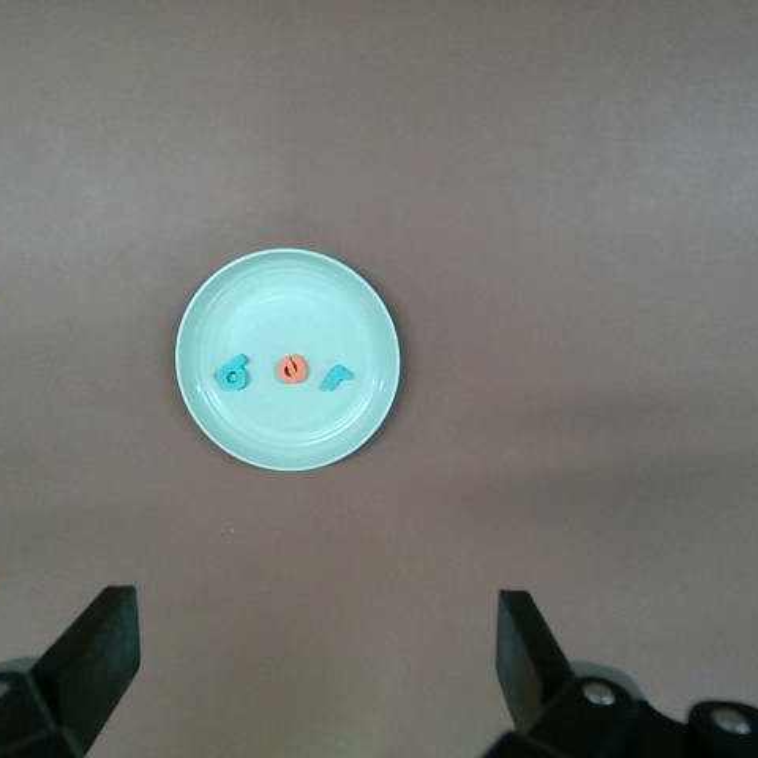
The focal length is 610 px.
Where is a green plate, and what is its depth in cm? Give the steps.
Pixel: (281, 435)
Endpoints: (176, 360), (400, 360)
Size in the image = 400 − 176 = 224 px
Physical size ≈ 20.0 cm
Distance = focal length × physical size ÷ size in the image = 610 × 20.0 ÷ 224 = 54.5 cm
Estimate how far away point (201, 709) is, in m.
0.63
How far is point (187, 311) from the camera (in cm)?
53.1
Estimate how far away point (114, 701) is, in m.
0.13
